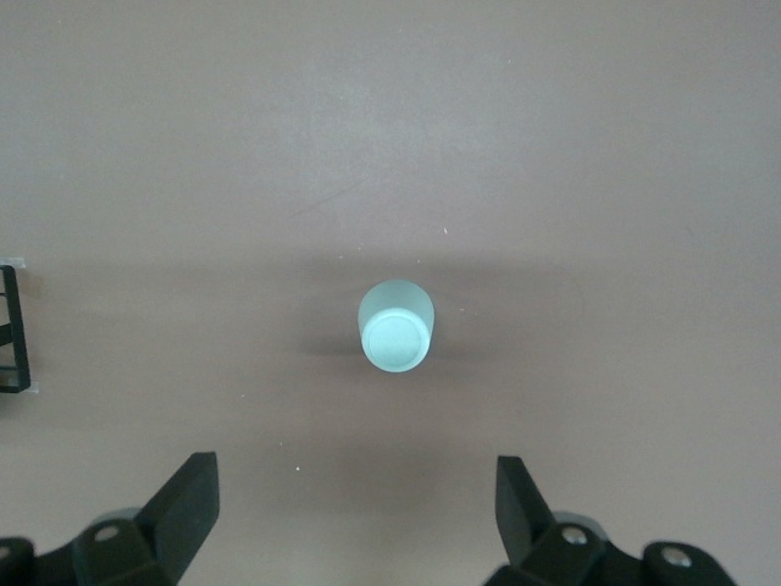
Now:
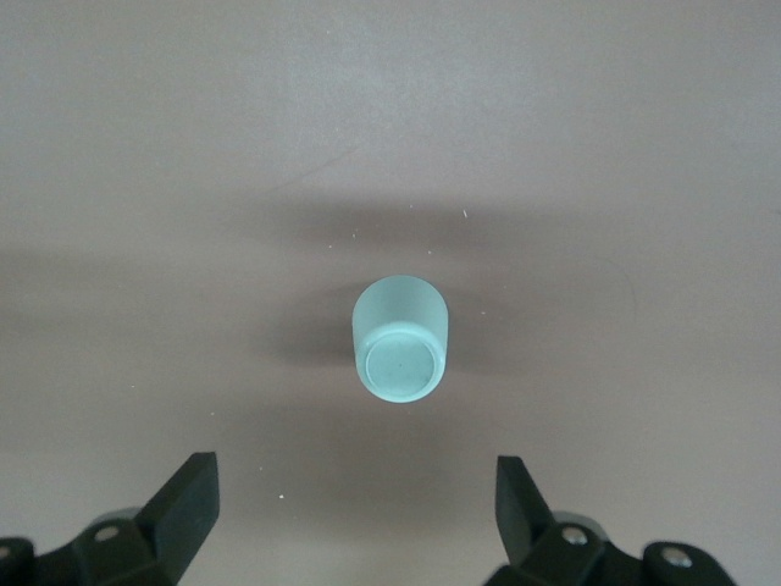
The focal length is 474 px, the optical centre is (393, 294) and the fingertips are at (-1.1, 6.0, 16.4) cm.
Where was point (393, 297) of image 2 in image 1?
[390, 292]
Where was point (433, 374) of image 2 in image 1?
[421, 348]
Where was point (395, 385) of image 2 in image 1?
[392, 357]
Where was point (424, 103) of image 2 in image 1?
[412, 147]
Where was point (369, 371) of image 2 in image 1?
[371, 347]
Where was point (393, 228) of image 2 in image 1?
[390, 242]
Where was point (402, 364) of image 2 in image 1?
[397, 340]
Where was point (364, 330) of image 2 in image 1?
[367, 316]
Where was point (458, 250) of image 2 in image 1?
[441, 259]
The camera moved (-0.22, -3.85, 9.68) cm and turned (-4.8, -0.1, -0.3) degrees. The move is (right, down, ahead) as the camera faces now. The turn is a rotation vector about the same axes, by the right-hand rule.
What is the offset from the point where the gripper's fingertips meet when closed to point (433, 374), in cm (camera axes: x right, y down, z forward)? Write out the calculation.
Same point in image 1: (421, 348)
Lens distortion: small
Without the rotation = (421, 348) rotated by (4.8, 0.1, 0.3) degrees = (421, 308)
Shift in y = 308 - 374 = -66 px
Pixels from centre = 308 - 294 = 14 px
Depth = (focal length * move down - pixels from centre * move ahead) / shift = (474 * (-3.85) - 14 * 9.68) / (-66) = (-1824.9 - 135.52) / (-66) = -1960.42 / (-66) = 29.7 cm
Right of the camera = (x - centre x) * depth / focal length = (433 - 393) * 29.7 / 474 = 2.5 cm
Down from the camera = (y - centre y) * depth / focal length = (374 - 294) * 29.7 / 474 = 5.0 cm
From the fingertips = (right, down, depth) - fingertips = (2.5, 5.0, 29.7) - (-1.1, 6.0, 16.4) = (3.6, -1.0, 13.3) cm
Would the fingertips close on that exact spot? no
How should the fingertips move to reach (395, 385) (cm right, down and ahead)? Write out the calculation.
Same point in image 1: (392, 357)
Lens distortion: small
Without the rotation = (392, 357) rotated by (4.8, 0.1, 0.3) degrees = (393, 317)
Shift in y = 317 - 385 = -68 px
Pixels from centre = 317 - 294 = 23 px
Depth = (focal length * move down - pixels from centre * move ahead) / shift = (474 * (-3.85) - 23 * 9.68) / (-68) = (-1824.9 - 222.64) / (-68) = -2047.54 / (-68) = 30.1 cm
Right of the camera = (x - centre x) * depth / focal length = (395 - 393) * 30.1 / 474 = 0.1 cm
Down from the camera = (y - centre y) * depth / focal length = (385 - 294) * 30.1 / 474 = 5.8 cm
From the fingertips = (right, down, depth) - fingertips = (0.1, 5.8, 30.1) - (-1.1, 6.0, 16.4) = (1.2, -0.2, 13.7) cm
Would the fingertips close on that exact spot? no
